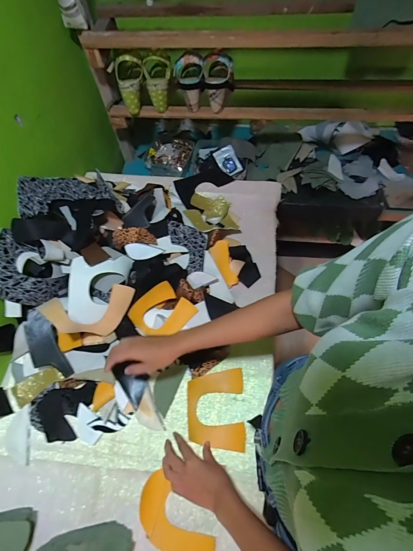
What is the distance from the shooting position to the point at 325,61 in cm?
89.7

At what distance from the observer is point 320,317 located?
1.250ft

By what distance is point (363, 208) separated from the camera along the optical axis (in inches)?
37.73

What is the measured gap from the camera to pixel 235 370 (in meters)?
0.645

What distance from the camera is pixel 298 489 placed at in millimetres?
255

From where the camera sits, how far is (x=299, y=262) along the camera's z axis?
1.586 metres

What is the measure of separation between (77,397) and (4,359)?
0.185 metres

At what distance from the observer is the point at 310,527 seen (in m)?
0.227

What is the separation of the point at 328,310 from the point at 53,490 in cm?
61.2

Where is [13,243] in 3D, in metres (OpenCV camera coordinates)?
(-0.411, -0.069, 0.625)

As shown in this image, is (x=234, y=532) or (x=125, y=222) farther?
(x=125, y=222)

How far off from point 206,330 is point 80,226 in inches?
15.92

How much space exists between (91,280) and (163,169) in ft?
1.932

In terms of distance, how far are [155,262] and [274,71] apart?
31.85 inches

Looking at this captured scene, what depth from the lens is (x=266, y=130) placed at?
118.4 cm

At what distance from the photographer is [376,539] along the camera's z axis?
18.6cm

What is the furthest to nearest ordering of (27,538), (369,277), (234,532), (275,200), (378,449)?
(275,200) → (27,538) → (234,532) → (369,277) → (378,449)

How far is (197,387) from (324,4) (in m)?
0.952

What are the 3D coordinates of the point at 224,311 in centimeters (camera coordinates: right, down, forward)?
(4.3, 8.5, 69.4)

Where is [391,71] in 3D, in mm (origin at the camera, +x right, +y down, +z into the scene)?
(609, -671, 963)

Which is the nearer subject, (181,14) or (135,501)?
(135,501)

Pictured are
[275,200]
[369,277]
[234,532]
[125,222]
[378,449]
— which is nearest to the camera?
[378,449]

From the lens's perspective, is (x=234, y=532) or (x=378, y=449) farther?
(x=234, y=532)
